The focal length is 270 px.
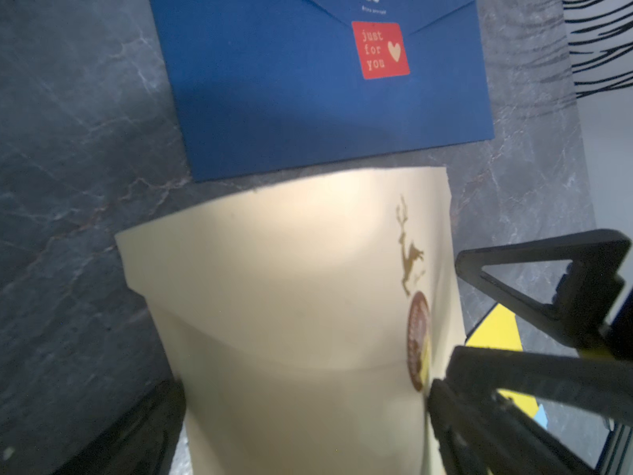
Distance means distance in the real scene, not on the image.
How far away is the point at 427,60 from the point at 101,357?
21.3 centimetres

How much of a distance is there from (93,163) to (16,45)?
0.114ft

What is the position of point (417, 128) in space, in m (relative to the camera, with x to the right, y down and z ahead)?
(0.060, -0.061, 0.162)

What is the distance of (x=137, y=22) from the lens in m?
0.089

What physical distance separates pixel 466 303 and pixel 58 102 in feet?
0.754

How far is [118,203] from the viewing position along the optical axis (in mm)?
85

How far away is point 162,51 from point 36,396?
0.111 meters

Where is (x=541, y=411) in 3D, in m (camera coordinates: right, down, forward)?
(0.203, 0.148, 0.249)

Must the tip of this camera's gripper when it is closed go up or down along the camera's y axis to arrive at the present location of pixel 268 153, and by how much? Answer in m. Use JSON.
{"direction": "up", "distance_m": 0.085}

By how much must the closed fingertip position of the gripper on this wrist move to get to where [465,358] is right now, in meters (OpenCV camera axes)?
(0.059, -0.009, 0.006)

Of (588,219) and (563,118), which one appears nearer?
(563,118)

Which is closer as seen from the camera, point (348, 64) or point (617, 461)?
point (348, 64)

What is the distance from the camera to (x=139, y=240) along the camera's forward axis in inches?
3.40

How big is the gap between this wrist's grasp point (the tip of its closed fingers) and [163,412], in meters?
0.046

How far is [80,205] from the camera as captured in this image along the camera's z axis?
8.0 cm

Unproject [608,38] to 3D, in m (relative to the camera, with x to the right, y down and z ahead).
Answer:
(0.350, -0.225, 0.339)

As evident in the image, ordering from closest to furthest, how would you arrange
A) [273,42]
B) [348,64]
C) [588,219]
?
[273,42], [348,64], [588,219]

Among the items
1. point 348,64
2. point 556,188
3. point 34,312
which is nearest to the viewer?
point 34,312

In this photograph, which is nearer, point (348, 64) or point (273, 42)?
point (273, 42)

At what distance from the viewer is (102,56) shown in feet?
0.274

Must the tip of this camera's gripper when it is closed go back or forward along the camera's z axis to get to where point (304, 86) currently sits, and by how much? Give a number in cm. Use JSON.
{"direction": "forward", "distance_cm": 2.7}

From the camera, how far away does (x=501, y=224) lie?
8.57 inches

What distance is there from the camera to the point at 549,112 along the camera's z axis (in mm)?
267

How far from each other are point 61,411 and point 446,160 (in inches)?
8.50

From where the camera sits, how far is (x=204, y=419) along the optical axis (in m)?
0.090

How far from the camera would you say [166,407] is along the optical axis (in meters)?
0.082

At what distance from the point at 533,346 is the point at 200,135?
0.305 m
